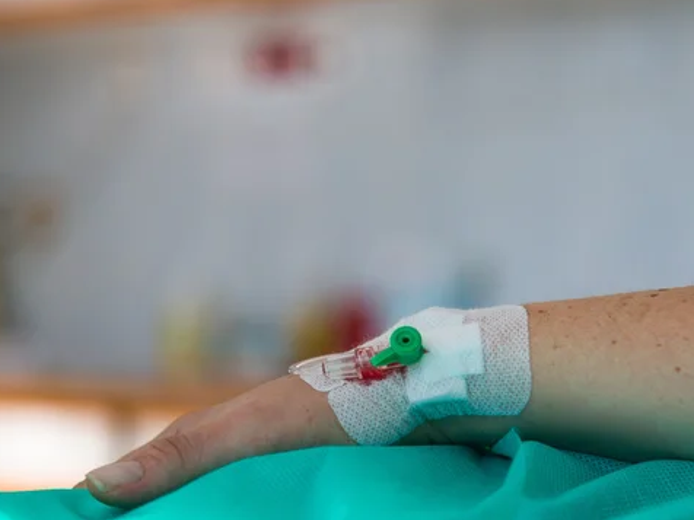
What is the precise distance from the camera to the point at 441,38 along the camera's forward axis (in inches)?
88.9

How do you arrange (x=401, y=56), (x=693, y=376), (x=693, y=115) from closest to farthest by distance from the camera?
(x=693, y=376)
(x=693, y=115)
(x=401, y=56)

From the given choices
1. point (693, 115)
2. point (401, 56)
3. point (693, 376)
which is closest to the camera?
point (693, 376)

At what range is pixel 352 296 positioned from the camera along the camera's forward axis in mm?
2348

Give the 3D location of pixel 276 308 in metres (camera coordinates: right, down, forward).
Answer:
(-0.18, 0.12, 2.47)

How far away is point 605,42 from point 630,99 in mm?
135

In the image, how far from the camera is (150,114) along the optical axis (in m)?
2.58

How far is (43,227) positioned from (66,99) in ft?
1.22

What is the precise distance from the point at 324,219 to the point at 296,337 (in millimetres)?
302

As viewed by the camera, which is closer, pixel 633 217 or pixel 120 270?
pixel 633 217

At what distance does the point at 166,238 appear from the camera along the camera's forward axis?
102 inches

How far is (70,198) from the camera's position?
2.69 meters

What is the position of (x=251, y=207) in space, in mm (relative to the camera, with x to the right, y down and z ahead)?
(-247, -136, 2503)

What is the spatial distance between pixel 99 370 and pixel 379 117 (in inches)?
41.8

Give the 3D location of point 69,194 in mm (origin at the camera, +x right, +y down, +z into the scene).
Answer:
(-773, -183, 2692)

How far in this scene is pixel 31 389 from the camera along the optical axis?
8.00ft

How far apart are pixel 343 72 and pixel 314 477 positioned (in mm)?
1921

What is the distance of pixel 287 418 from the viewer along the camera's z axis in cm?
63

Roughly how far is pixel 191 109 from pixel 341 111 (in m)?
0.43

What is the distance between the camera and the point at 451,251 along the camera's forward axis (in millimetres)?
2244

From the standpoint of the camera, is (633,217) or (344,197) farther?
(344,197)

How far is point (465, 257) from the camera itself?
7.32 feet
